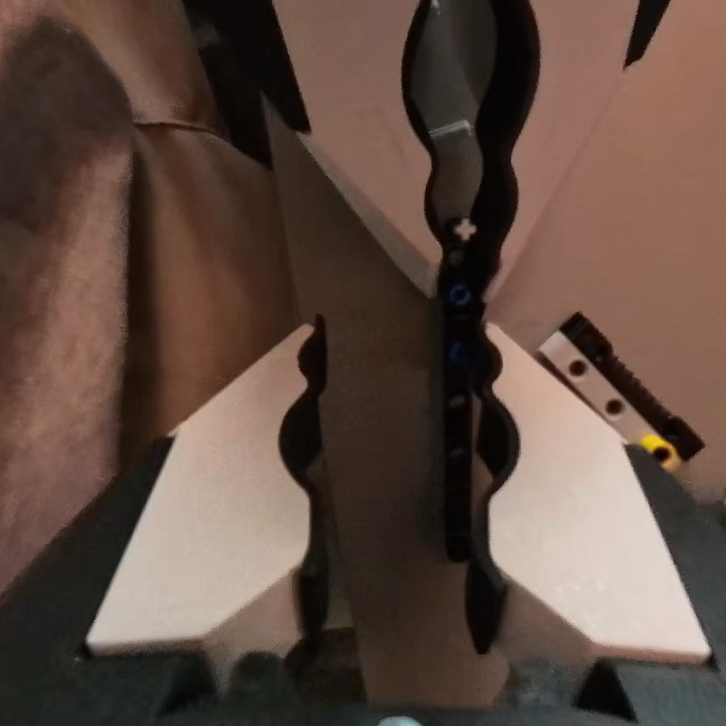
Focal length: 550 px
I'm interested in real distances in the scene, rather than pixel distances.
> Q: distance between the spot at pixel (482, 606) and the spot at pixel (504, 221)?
About 8.3 cm.
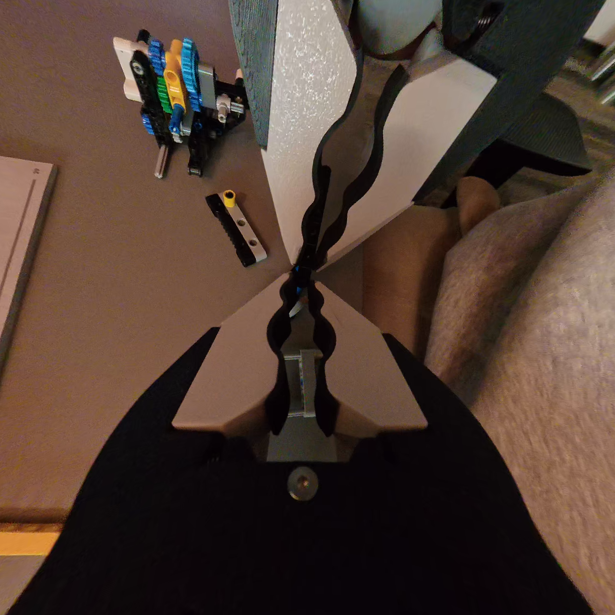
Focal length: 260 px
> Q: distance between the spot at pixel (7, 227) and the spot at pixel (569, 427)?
About 31.2 cm.
